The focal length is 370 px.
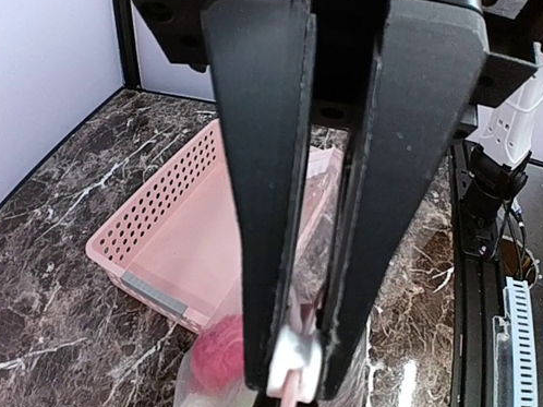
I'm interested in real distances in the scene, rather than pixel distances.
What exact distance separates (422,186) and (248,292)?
3.7cm

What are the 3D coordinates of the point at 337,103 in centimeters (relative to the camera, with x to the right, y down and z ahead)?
(1.9, -2.8, 10.3)

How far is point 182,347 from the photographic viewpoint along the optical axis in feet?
1.296

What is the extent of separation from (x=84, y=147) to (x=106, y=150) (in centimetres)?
4.8

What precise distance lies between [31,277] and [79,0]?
1.712ft

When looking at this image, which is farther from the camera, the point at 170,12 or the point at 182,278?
the point at 182,278

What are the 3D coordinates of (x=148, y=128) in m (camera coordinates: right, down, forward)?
(-0.234, -0.141, 0.676)

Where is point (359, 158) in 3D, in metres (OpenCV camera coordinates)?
(0.015, -0.008, 0.062)

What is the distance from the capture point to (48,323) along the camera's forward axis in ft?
1.291

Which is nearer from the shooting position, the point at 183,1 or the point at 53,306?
the point at 183,1

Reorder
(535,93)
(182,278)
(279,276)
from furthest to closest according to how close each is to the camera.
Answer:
(182,278), (535,93), (279,276)

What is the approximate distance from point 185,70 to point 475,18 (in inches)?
31.28

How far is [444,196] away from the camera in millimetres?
582

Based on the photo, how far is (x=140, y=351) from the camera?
38.6 centimetres

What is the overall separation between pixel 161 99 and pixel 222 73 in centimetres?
74.6

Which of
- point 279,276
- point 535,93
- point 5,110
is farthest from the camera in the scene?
point 5,110

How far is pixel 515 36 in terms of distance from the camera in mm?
73

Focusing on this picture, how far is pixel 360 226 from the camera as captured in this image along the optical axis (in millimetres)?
63

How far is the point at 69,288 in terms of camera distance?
43.2cm

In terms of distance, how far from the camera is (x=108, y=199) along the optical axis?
54.5cm

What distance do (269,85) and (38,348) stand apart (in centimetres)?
46.0

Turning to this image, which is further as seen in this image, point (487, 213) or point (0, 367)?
point (487, 213)

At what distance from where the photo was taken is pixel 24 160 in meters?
0.578
